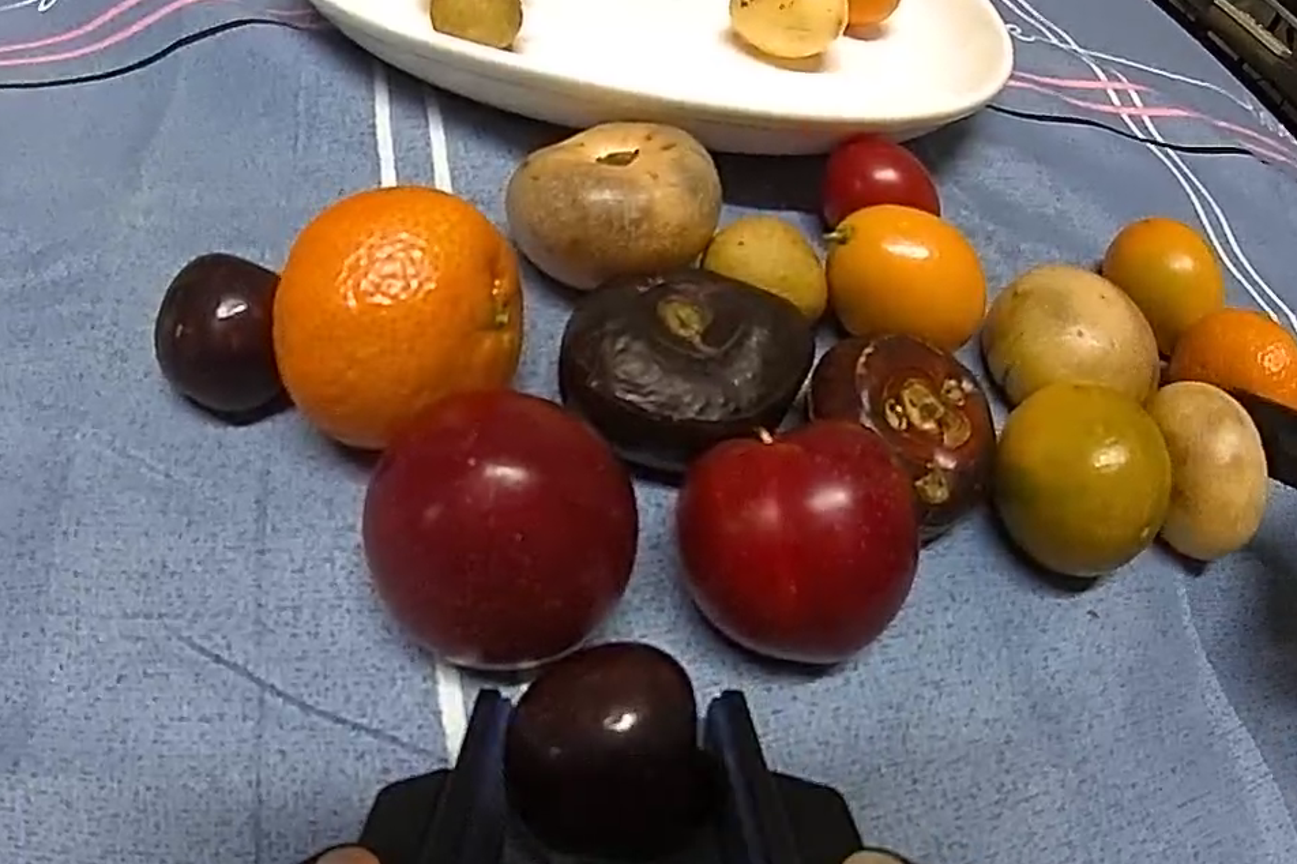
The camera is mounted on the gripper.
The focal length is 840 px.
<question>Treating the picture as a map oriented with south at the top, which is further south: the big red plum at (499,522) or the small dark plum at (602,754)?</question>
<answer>The big red plum</answer>
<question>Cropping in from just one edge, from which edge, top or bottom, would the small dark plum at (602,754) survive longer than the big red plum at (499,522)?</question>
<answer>Top</answer>
